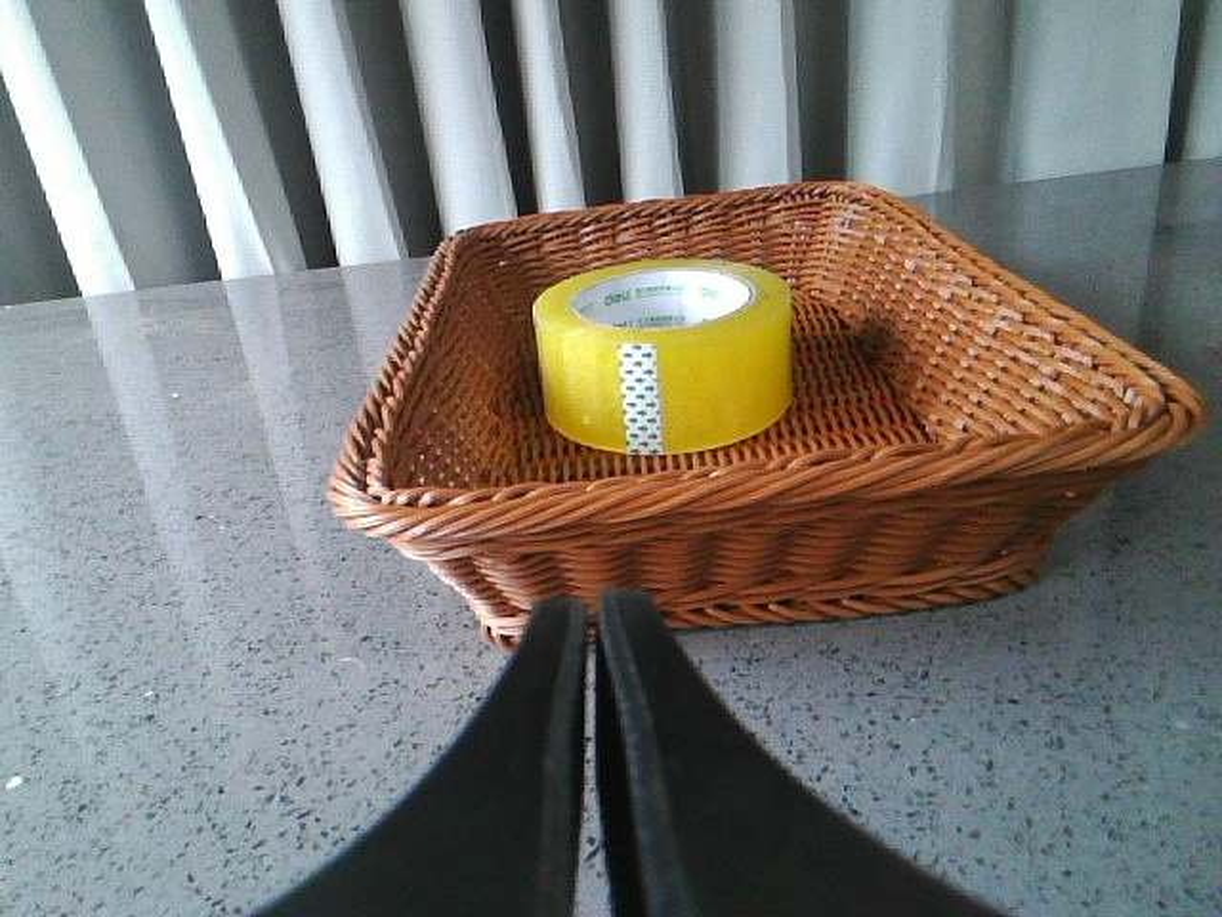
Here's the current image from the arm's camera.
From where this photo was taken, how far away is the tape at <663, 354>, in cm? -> 36.0 centimetres
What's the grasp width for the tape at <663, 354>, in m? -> 0.106 metres
